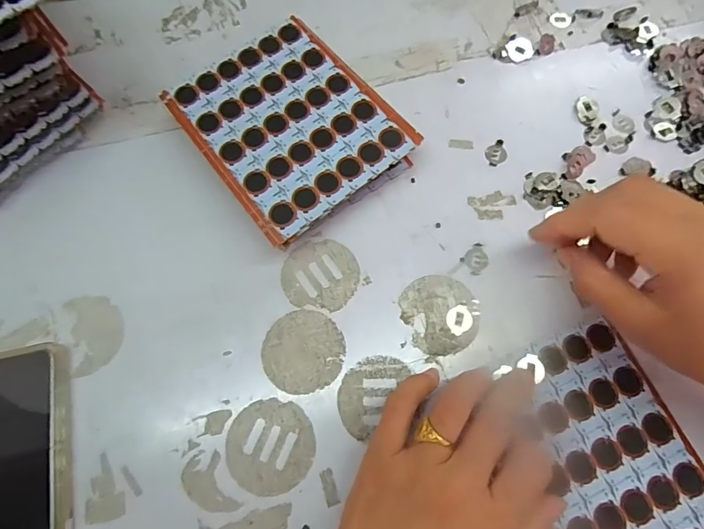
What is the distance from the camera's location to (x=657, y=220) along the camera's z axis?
0.644ft

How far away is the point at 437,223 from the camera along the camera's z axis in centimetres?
30.3

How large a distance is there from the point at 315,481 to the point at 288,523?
0.03 meters

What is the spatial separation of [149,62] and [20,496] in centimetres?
35.2

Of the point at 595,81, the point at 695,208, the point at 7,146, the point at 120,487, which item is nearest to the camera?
the point at 695,208

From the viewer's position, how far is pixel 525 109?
329 millimetres

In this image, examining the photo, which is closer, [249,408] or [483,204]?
[249,408]

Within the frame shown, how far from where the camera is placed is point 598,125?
326 millimetres

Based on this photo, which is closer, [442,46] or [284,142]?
[284,142]

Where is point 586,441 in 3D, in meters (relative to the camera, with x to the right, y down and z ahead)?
(0.143, 0.108, 0.253)

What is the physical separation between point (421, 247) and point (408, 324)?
0.187 ft

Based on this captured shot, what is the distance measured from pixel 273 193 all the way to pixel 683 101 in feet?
1.08

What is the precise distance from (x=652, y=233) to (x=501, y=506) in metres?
0.15

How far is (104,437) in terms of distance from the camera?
0.26 metres

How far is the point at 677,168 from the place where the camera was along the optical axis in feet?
1.02

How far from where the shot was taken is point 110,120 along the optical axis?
1.114 ft

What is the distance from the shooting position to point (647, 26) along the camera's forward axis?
1.158 feet

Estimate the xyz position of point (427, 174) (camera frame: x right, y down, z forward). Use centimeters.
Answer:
(5.8, -6.8, 31.6)

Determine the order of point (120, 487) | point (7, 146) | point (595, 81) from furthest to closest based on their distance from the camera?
point (595, 81)
point (7, 146)
point (120, 487)

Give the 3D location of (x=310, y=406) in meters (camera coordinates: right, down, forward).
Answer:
(-0.026, 0.090, 0.266)

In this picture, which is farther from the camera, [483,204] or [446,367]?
[483,204]

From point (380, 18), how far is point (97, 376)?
36.1cm

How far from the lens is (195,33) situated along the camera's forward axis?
1.209 ft
